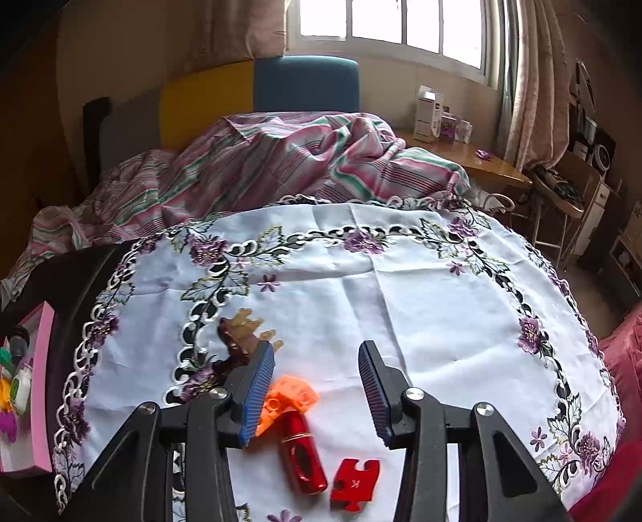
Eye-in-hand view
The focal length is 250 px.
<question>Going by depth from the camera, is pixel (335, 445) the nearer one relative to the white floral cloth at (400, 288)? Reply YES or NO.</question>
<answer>YES</answer>
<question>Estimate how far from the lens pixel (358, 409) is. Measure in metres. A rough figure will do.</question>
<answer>roughly 0.20 metres</answer>
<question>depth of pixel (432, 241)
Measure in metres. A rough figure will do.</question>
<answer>roughly 0.37 metres</answer>
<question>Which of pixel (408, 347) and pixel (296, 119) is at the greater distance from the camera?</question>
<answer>pixel (296, 119)</answer>
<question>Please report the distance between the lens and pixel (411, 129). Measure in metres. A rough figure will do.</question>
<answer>roughly 0.96 metres</answer>
